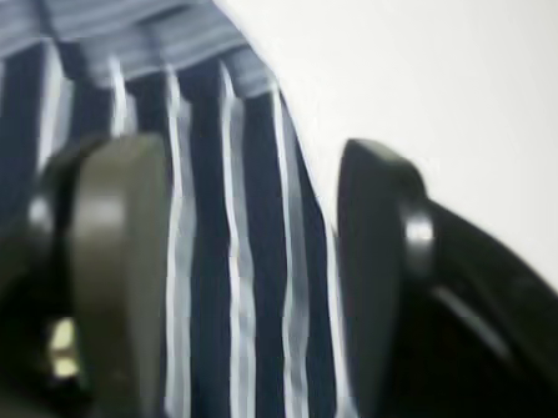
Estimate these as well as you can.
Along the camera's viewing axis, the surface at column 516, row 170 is 46.3 centimeters out.
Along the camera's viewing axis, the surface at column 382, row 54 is 42.3 centimeters out.
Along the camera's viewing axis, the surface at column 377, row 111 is 40.3 centimeters out.
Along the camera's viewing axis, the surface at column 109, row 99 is 30.2 centimeters out.
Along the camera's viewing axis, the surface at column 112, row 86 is 30.5 centimeters out.
